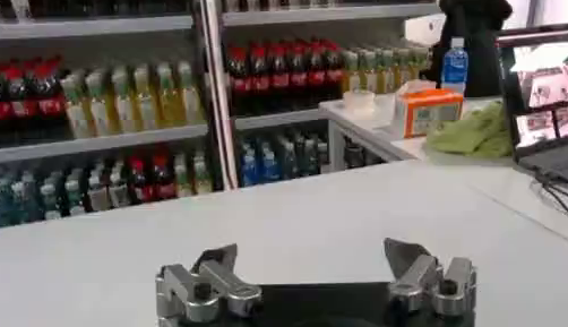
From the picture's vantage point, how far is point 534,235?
45.8cm

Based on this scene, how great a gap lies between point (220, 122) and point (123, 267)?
0.805 metres

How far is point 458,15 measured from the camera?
120.3 cm

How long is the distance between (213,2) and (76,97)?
54.3 cm

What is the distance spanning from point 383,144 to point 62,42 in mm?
1264

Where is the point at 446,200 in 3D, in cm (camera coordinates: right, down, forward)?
(25.2, 5.8, 56.4)

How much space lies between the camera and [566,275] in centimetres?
38.4

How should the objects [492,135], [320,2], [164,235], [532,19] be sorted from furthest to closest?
[532,19] → [320,2] → [492,135] → [164,235]

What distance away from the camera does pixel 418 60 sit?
1.498 metres

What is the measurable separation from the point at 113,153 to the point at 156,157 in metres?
0.241

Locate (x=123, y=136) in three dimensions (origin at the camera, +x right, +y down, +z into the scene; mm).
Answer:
(-529, -89, 1271)

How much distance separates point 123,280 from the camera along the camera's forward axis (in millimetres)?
436

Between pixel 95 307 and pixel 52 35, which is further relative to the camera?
pixel 52 35

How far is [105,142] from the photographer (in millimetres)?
1260

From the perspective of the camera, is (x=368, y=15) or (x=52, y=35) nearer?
(x=52, y=35)

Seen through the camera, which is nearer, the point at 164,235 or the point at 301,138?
the point at 164,235

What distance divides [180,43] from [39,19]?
51.8 centimetres

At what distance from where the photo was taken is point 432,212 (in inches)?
21.00

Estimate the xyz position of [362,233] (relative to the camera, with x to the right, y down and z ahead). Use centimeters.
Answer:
(10.6, 9.4, 49.5)

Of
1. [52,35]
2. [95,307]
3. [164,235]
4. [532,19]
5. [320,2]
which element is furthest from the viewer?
[532,19]

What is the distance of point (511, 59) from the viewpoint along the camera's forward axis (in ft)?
2.222

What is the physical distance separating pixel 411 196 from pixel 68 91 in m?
1.132

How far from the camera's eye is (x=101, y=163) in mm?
1448
